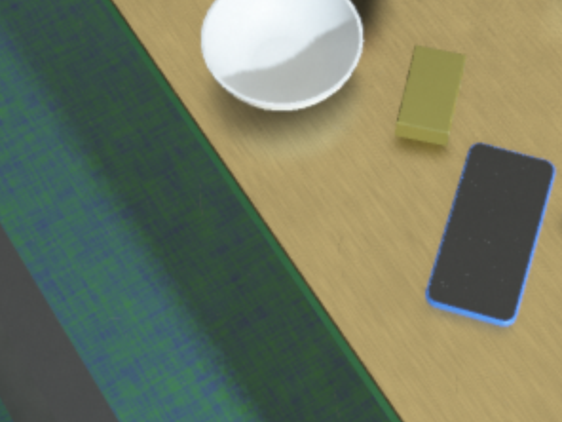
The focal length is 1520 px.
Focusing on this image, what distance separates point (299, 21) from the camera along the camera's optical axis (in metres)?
1.379

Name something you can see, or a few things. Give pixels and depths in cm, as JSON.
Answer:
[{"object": "phone", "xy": [490, 234], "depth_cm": 127.7}, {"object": "block", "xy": [430, 95], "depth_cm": 132.2}]

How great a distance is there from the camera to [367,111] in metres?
1.344

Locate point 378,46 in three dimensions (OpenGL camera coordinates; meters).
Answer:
(0.088, 0.149, -1.375)

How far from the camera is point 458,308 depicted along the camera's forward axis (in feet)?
4.090

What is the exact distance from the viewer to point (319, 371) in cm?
187.7

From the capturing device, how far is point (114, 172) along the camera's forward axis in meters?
2.012

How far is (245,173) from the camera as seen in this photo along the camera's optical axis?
4.324ft

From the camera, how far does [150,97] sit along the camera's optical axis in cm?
206.3

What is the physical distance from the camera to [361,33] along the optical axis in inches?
52.31

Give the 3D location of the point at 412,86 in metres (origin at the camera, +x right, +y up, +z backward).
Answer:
(0.115, 0.109, -1.327)

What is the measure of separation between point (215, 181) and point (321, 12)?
65.9 centimetres
